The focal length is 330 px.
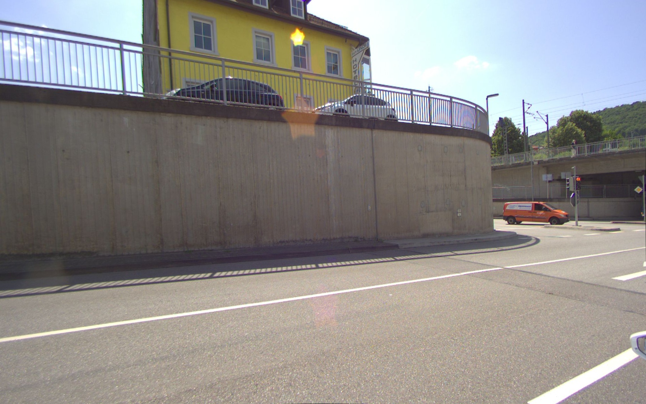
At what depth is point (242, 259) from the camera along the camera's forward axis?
8.26 meters

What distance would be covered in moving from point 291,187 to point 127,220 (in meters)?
4.45

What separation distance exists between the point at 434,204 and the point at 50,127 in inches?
492

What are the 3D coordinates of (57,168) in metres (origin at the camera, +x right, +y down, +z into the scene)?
(-5.93, -0.76, 7.32)

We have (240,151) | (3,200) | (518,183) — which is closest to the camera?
(3,200)

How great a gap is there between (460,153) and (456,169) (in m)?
0.84

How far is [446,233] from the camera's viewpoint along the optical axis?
13.9 meters

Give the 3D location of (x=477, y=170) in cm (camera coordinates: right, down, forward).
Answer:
(724, -156, 1579)

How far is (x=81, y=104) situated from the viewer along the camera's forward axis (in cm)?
761

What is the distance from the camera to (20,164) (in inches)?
278

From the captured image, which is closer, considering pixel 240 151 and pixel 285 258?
pixel 285 258

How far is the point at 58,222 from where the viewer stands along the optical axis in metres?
7.38

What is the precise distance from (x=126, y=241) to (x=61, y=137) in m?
2.63

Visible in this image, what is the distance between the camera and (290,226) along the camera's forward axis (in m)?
10.3

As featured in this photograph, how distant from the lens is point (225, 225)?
924 centimetres

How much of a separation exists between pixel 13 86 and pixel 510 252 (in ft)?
42.4

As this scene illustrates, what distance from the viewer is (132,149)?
8.09 metres

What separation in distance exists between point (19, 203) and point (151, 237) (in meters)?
2.62

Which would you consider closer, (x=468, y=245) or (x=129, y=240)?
(x=129, y=240)

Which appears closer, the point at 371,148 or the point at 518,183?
the point at 371,148

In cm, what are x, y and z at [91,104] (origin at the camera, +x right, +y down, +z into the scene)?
(-542, -221, 766)

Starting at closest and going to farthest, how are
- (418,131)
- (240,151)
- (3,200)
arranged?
1. (3,200)
2. (240,151)
3. (418,131)

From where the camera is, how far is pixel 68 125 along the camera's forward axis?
24.5 ft
